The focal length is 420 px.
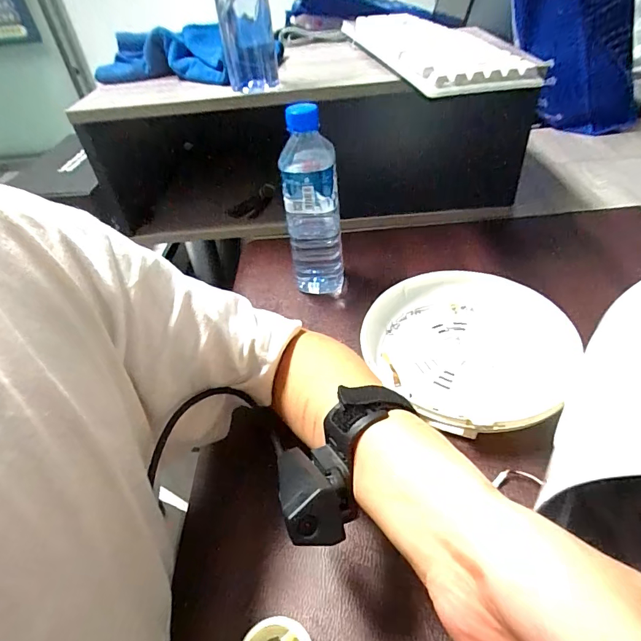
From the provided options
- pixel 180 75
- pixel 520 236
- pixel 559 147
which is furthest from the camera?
pixel 559 147

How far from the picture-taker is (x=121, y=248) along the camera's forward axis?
25.5 cm

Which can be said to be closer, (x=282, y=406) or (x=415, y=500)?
(x=415, y=500)

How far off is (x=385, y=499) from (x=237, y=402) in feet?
0.58

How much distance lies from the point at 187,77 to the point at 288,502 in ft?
1.95

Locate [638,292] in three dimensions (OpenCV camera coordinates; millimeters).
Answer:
(221, -19, 293)

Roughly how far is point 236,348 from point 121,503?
0.388 ft

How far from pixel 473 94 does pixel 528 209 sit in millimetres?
250

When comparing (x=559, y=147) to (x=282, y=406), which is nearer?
(x=282, y=406)

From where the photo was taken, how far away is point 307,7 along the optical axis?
1174mm

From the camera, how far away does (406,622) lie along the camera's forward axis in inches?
11.11

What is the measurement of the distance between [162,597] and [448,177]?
24.48 inches

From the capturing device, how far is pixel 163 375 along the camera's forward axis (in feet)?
0.90

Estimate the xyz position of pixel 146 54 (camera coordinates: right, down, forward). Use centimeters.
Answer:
(-25.8, -39.4, 62.4)

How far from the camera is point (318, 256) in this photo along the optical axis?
1.698ft

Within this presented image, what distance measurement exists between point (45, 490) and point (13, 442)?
0.03 metres

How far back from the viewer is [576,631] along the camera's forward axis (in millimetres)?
133

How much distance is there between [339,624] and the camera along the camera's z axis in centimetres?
28.5

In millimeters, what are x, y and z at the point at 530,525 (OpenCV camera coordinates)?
(80, 79, 162)

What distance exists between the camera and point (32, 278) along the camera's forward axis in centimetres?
20.6

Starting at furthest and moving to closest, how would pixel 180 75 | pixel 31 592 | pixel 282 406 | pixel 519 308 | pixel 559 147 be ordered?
1. pixel 559 147
2. pixel 180 75
3. pixel 519 308
4. pixel 282 406
5. pixel 31 592

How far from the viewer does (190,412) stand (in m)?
0.32

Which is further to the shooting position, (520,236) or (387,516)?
(520,236)
